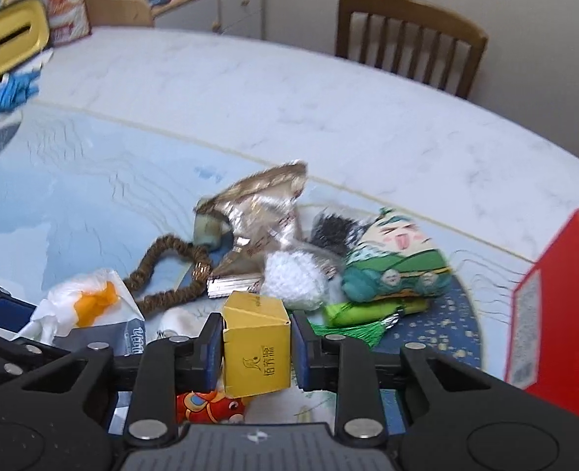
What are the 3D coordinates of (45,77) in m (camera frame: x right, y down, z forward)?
(-0.431, -0.287, 0.510)

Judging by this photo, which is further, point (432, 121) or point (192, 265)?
point (432, 121)

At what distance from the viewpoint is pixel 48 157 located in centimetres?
36.3

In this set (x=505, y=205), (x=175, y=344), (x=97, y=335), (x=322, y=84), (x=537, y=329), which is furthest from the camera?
(x=322, y=84)

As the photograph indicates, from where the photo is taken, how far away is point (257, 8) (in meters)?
1.077

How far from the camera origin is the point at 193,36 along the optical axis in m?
0.606

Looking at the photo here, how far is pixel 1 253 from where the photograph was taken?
0.270 metres

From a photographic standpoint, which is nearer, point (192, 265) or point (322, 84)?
point (192, 265)

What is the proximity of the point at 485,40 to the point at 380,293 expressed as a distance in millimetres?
944

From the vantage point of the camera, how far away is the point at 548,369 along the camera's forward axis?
0.587ft

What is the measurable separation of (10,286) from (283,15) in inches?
47.71

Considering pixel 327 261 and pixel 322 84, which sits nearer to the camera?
pixel 327 261

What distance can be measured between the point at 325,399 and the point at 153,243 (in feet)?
0.574

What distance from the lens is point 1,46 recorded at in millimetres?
471

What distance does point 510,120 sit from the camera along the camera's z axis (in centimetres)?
106.9

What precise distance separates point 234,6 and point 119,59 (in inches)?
22.40

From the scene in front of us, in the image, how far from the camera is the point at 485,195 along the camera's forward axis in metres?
0.367

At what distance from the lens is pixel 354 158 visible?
15.18 inches

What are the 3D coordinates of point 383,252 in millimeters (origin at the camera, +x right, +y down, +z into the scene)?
(64, 11, 243)

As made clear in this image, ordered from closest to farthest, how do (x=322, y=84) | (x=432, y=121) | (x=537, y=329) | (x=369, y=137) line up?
(x=537, y=329), (x=369, y=137), (x=432, y=121), (x=322, y=84)

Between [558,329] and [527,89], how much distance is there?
1.133m

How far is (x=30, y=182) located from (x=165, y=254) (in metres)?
0.208

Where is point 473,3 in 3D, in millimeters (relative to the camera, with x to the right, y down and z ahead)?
(579, -697, 854)
